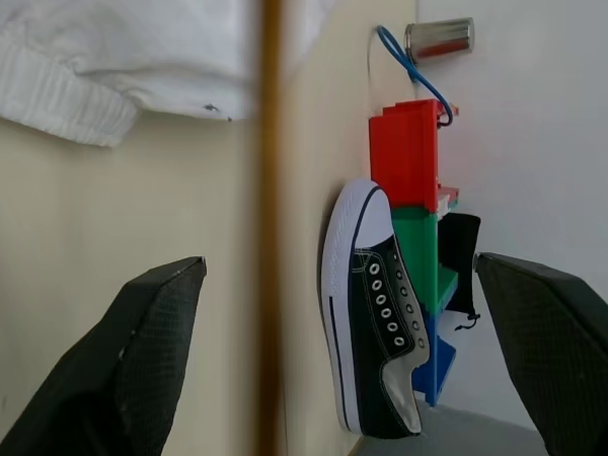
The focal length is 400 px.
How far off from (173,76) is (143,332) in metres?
0.139

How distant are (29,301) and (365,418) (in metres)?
0.352

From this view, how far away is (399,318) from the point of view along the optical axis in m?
0.389

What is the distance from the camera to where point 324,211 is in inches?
14.53

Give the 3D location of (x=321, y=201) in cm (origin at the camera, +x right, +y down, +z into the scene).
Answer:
(1.6, -2.5, 36.2)

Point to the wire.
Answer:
[271, 192]

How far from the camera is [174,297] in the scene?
8.1 centimetres

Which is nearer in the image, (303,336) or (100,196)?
(100,196)

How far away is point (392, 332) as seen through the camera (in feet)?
1.284

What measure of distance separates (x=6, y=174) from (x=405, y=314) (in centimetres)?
34.3

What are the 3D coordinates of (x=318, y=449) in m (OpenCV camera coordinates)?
(0.015, 0.217, 0.385)

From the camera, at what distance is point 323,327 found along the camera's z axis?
37.9cm

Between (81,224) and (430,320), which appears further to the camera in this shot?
(430,320)

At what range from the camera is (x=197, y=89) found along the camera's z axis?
18.1 centimetres

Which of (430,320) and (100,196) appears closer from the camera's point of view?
(100,196)

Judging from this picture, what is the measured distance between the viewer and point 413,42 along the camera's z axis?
1.778ft

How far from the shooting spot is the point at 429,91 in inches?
23.31

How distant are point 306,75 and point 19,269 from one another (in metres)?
0.252
